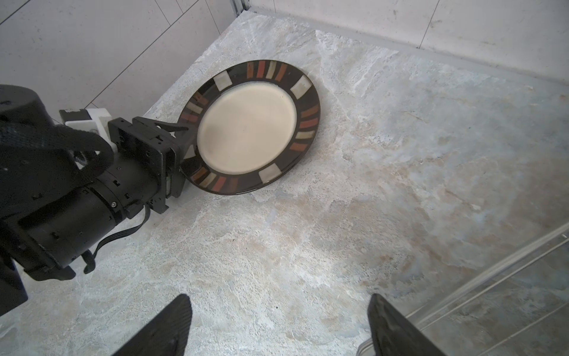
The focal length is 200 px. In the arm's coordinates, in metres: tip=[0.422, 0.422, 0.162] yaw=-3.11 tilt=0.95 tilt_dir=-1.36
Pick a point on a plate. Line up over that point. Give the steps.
Plate: at (249, 129)
Spot straight below the gripper: (301, 301)
Gap right in the picture ≈ -0.063 m
Gap up in the picture ≈ 0.219 m
Picture right, in the arm's axes = (cos(yaw), sin(yaw)) = (cos(-3.11), sin(-3.11)) = (-1.000, -0.032)
Picture up, in the arm's axes = (-sin(yaw), cos(yaw)) = (0.032, -1.000)
Move = gap right × picture right + gap up × picture up = -0.063 × (-1.000, -0.032) + 0.219 × (0.032, -1.000) = (0.070, -0.217) m
Target = tip + move = (0.422, 0.422) + (0.070, -0.217) = (0.492, 0.205) m
Length of the move = √(0.070² + (-0.217)²) = 0.228 m
Already lined up (within 0.02 m)? 0.228 ≥ 0.02, so no
